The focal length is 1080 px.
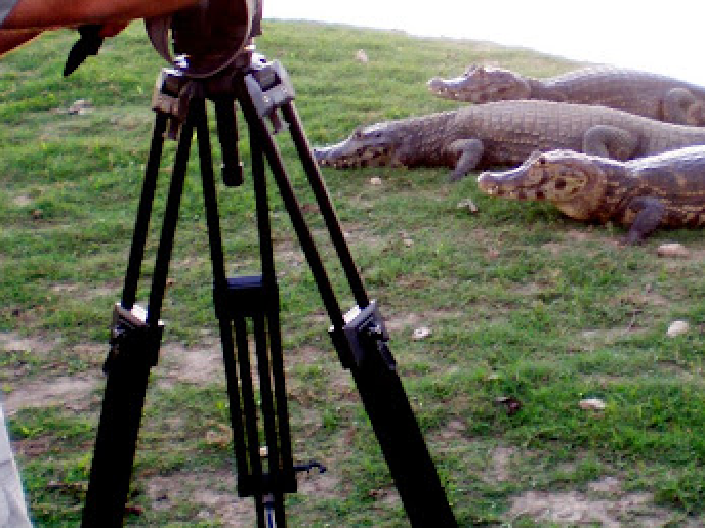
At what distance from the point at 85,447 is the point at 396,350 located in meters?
1.19

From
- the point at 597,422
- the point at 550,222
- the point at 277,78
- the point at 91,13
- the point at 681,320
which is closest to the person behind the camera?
the point at 91,13

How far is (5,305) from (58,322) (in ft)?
1.15

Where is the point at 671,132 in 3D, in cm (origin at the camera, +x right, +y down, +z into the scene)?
(197, -81, 654)

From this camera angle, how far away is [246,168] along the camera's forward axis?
6.22 meters

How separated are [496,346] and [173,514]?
146 centimetres

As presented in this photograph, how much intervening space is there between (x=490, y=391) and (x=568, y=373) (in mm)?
303

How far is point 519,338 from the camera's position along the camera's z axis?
4260 mm

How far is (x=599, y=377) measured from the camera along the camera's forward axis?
391 cm

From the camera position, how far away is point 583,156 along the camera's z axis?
18.0ft

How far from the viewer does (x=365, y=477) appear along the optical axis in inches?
135

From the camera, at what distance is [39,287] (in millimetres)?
4961

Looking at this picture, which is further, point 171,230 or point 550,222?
point 550,222

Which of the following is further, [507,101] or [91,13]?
[507,101]

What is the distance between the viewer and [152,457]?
3.63 metres

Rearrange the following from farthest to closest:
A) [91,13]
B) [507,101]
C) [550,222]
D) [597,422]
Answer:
[507,101] > [550,222] > [597,422] > [91,13]

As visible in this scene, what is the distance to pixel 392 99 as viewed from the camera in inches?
307

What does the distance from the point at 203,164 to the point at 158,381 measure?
81.3 inches

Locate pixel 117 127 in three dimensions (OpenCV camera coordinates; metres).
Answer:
(-1.57, -0.92, 7.29)

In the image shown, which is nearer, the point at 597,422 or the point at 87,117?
the point at 597,422

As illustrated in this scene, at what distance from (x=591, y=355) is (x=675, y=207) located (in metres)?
1.67

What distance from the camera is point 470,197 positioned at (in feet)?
19.7

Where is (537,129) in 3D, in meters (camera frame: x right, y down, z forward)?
(1.14, -0.82, 6.53)
